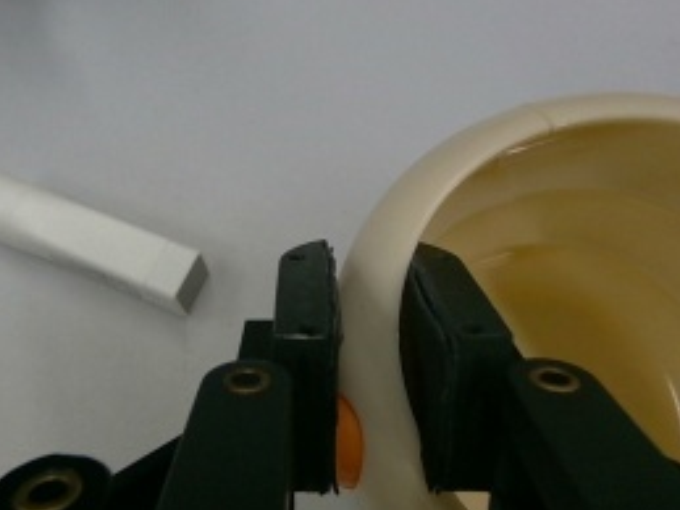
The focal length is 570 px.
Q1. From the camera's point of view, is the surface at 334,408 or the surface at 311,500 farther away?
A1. Of the surface at 311,500 and the surface at 334,408, the one sitting further away is the surface at 311,500.

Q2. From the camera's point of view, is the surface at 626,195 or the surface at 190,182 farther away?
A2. Of the surface at 190,182 and the surface at 626,195, the one sitting further away is the surface at 190,182.

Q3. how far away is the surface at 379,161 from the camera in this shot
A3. Relative to the camera, the surface at 379,161 sits at a depth of 22.5 cm.

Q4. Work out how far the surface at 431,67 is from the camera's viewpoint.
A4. The surface at 431,67 is at a depth of 24.6 cm.

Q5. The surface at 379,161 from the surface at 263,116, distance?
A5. Measured in 3D, the distance from the surface at 379,161 to the surface at 263,116 is 5.2 cm.

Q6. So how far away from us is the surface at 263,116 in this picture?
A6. Looking through the camera, the surface at 263,116 is about 23.6 cm away.

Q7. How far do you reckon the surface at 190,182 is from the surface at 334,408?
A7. The surface at 190,182 and the surface at 334,408 sit about 16.5 cm from each other.

